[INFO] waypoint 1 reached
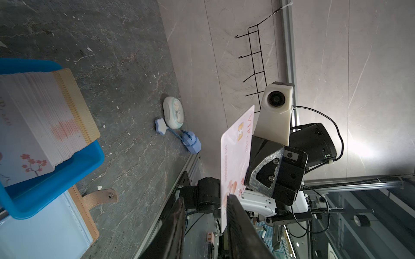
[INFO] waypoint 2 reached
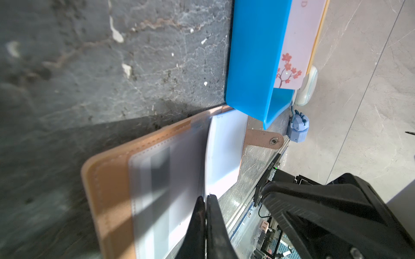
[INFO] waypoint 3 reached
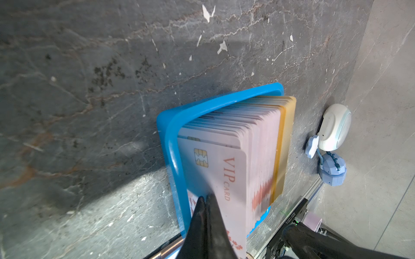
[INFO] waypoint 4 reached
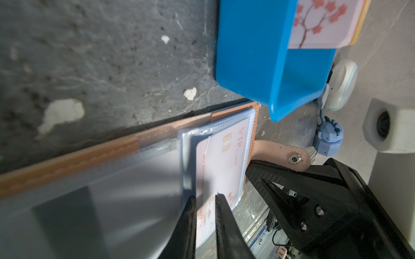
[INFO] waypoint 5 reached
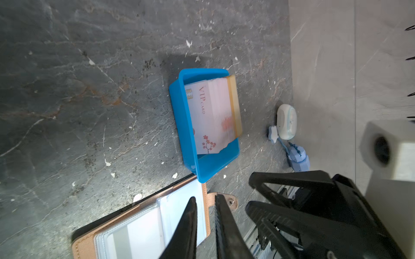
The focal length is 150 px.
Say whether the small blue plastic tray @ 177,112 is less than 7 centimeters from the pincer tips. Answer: No
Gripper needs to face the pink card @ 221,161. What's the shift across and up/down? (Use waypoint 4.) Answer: Right by 1.1 centimeters, up by 1.5 centimeters
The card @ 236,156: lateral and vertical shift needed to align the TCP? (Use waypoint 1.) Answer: Right by 2.1 centimeters, up by 2.1 centimeters
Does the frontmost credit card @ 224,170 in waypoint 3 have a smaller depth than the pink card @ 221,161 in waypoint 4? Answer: Yes
